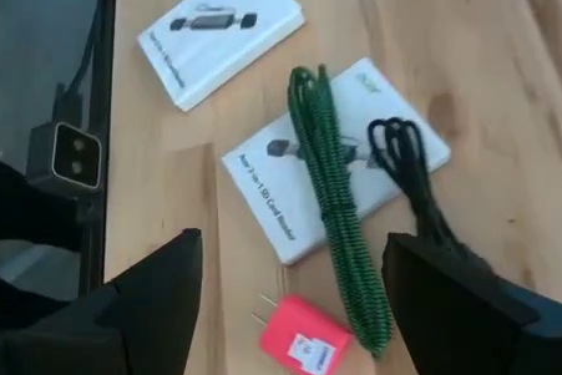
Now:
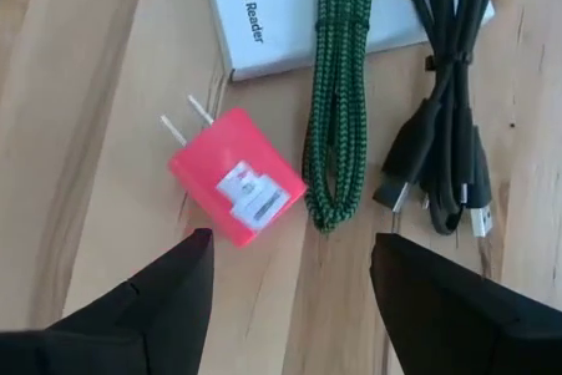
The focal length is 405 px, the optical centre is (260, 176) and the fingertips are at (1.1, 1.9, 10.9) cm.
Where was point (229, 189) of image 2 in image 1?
[296, 353]
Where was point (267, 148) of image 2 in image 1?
[312, 318]
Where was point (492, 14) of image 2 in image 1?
[447, 152]
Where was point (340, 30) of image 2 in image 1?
[337, 217]
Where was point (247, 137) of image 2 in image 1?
[297, 315]
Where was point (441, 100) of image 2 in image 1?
[425, 234]
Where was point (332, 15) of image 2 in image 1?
[328, 209]
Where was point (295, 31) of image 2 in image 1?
[312, 224]
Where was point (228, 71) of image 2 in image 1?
[282, 263]
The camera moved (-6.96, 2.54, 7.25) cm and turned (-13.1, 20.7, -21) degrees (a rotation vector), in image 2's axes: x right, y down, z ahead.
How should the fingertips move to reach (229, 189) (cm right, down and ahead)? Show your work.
Same point in image 1: (296, 353)
Lens distortion: small
With the camera's turn undone = (296, 353) rotated by (13.1, -20.7, 21) degrees = (102, 233)
Parallax in x = 102 - 229 = -127 px
Pixels from centre = 102 - 260 = -158 px
Depth = (focal length * move right - pixels from centre * move ahead) / parallax = (405 * (-6.96) - (-158) * 7.25) / (-127) = (-2818.8 - (-1145.5)) / (-127) = -1673.3 / (-127) = 13.2 cm
Right of the camera = (x - centre x) * depth / focal length = (229 - 260) * 13.2 / 405 = -1.0 cm
Down from the camera = (y - centre y) * depth / focal length = (189 - 176) * 13.2 / 405 = 0.4 cm
Offset = (right, down, depth) - fingertips = (-1.0, 0.4, 13.2) - (1.1, 1.9, 10.9) = (-2.1, -1.5, 2.3) cm
Between the fingers? no
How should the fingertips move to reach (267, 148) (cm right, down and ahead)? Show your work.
Same point in image 1: (312, 318)
Lens distortion: small
With the camera's turn undone = (312, 318) rotated by (13.1, -20.7, 21) degrees = (130, 207)
Parallax in x = 130 - 267 = -137 px
Pixels from centre = 130 - 260 = -130 px
Depth = (focal length * move right - pixels from centre * move ahead) / parallax = (405 * (-6.96) - (-130) * 7.25) / (-137) = (-2818.8 - (-942.5)) / (-137) = -1876.3 / (-137) = 13.7 cm
Right of the camera = (x - centre x) * depth / focal length = (267 - 260) * 13.7 / 405 = 0.2 cm
Down from the camera = (y - centre y) * depth / focal length = (148 - 176) * 13.7 / 405 = -0.9 cm
Offset = (right, down, depth) - fingertips = (0.2, -0.9, 13.7) - (1.1, 1.9, 10.9) = (-0.9, -2.8, 2.8) cm
Between the fingers? no
